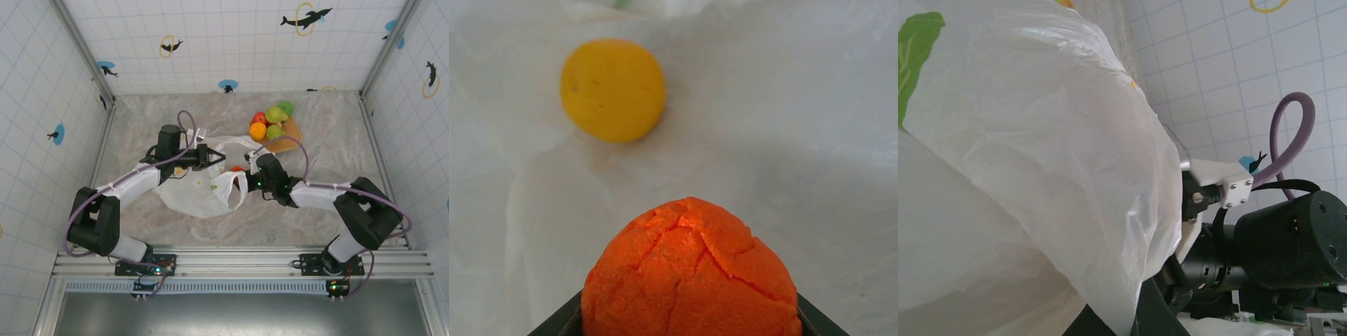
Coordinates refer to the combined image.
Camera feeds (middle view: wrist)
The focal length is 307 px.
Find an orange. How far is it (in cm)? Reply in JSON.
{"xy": [689, 295], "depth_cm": 7.1}
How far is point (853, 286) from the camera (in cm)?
14.4
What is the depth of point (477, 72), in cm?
38.0
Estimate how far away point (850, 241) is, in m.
0.152
